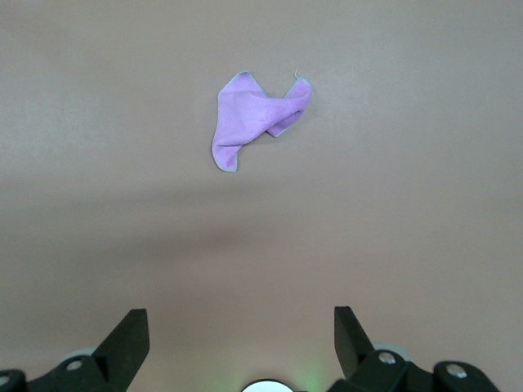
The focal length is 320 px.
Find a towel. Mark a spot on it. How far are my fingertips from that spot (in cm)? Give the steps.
Where the fingertips would meet: pixel (242, 312), depth ~ 16.4 cm
Towel: pixel (257, 122), depth ~ 58.3 cm
Ahead = object depth - fingertip depth = 58.3 - 16.4 = 41.9 cm
Right of the fingertips ~ 0.0 cm
Down from the fingertips ~ -19.7 cm
Distance = sqrt(ahead**2 + right**2 + down**2) = sqrt(41.9**2 + 0.0**2 + (-19.7)**2) = 46.3 cm
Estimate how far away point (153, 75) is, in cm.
59.6
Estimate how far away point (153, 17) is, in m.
0.576
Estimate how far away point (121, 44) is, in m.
0.586
